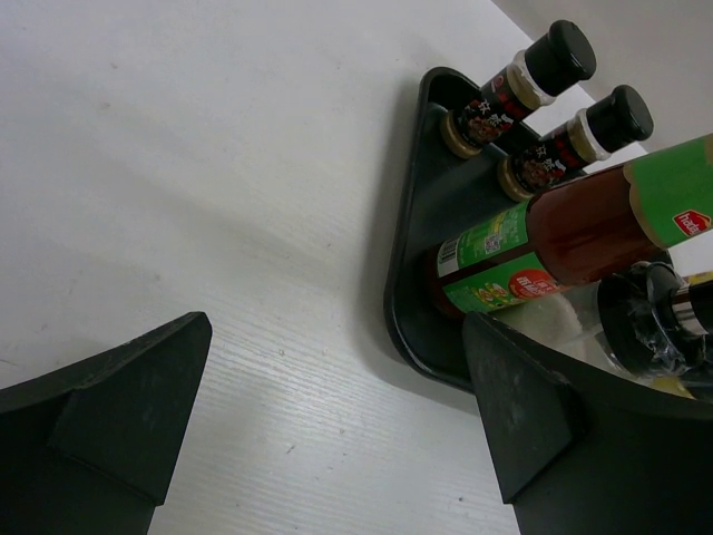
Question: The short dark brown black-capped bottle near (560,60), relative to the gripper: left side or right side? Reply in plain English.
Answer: Horizontally, the short dark brown black-capped bottle near (560,60) is offset from the gripper to the right.

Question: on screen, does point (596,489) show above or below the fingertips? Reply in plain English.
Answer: Point (596,489) appears below the fingertips in the image.

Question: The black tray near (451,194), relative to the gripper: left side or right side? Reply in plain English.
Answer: Horizontally, the black tray near (451,194) is offset from the gripper to the right.

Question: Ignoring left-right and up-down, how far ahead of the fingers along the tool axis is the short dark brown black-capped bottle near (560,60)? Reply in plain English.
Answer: Counting only the direction the gripper points, the short dark brown black-capped bottle near (560,60) is ahead of the jaw tips by 7.2 in.

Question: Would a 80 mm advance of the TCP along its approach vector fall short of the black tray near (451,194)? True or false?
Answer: true

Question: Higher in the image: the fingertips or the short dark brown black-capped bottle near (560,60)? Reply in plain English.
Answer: In the image, the short dark brown black-capped bottle near (560,60) appears higher than the fingertips.

